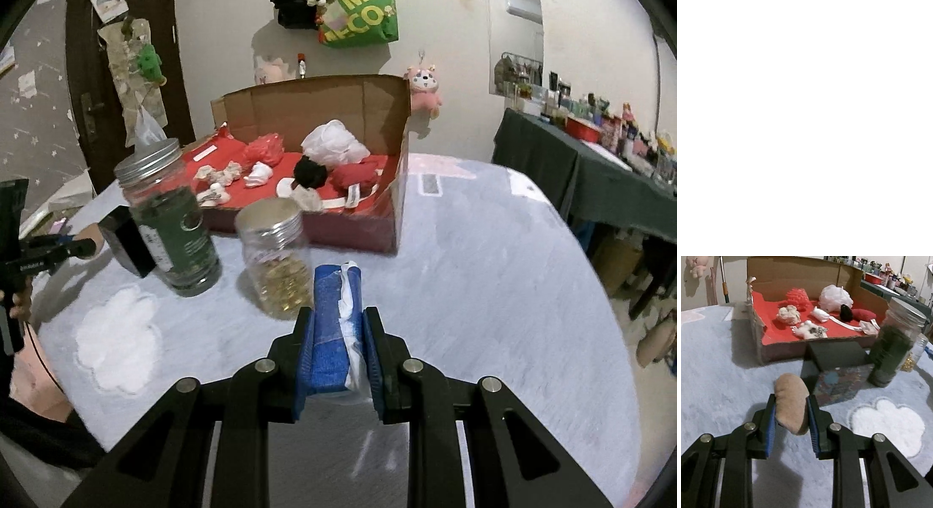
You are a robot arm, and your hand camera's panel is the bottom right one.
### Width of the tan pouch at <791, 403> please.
2.2cm

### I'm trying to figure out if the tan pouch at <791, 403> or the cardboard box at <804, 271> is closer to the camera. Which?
the tan pouch

